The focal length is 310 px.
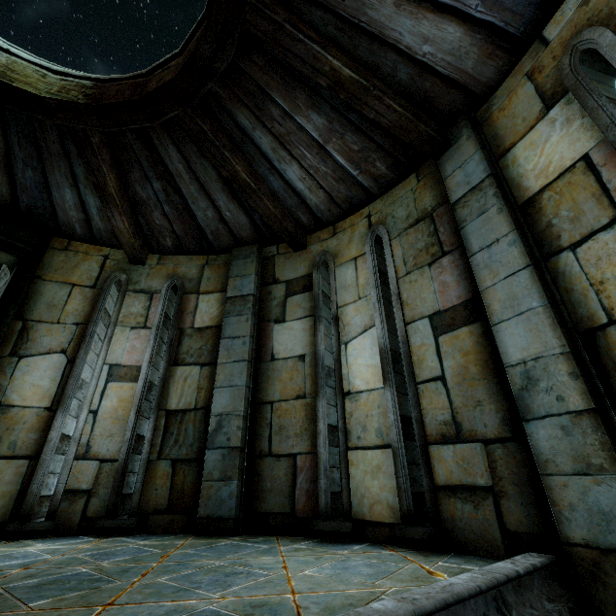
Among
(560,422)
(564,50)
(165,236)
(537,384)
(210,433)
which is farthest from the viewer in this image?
(165,236)

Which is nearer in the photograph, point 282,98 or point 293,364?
point 282,98

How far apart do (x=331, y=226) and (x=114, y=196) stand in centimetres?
311

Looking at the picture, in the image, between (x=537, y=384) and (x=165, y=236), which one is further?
(x=165, y=236)

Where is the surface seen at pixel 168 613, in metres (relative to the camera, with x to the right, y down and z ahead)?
(-0.66, 1.44, 1.47)

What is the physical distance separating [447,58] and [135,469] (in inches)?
240

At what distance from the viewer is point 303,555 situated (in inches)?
100

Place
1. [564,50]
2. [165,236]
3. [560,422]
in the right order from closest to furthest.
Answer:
[560,422]
[564,50]
[165,236]

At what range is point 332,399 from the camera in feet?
13.2

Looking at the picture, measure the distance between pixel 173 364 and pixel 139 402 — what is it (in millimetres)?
667

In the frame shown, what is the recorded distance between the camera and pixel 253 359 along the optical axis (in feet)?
14.7

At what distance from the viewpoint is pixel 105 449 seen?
410 cm

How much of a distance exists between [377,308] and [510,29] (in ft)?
9.65

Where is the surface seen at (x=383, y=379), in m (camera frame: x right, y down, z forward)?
(0.84, 0.80, 3.47)

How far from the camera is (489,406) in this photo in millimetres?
2640

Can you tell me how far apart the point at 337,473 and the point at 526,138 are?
3979mm

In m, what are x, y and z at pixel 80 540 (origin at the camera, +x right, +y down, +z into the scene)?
(-2.46, 2.51, 3.36)

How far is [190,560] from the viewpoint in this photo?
2.45m

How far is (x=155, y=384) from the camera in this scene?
485 centimetres

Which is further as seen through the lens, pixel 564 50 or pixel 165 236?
pixel 165 236

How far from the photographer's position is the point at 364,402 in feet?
11.7

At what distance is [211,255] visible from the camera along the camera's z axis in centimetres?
568

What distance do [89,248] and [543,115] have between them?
21.1 ft
